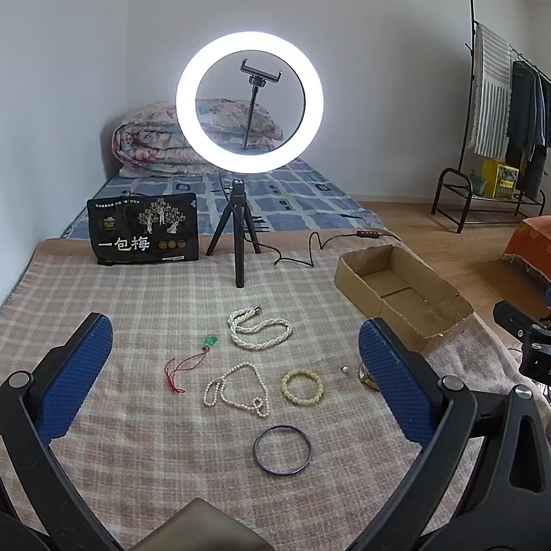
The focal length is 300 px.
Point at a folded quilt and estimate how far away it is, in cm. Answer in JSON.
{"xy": [158, 141], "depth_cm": 119.4}
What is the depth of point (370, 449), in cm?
26.2
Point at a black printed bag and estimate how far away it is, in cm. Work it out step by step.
Pixel: (144, 235)
Endpoints: (141, 194), (145, 263)
Size in the image = sqrt((145 - 141)^2 + (263 - 194)^2) = 69 px
Actual size ≈ 14.6 cm
Depth = focal length * actual size / size in the image = 300 * 14.6 / 69 = 63.5 cm
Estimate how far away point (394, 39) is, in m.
1.472
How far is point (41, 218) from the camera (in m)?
0.659
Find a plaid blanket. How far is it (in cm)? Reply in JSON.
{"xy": [144, 305], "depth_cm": 50.5}
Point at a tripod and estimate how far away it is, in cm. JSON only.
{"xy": [242, 237], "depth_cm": 58.0}
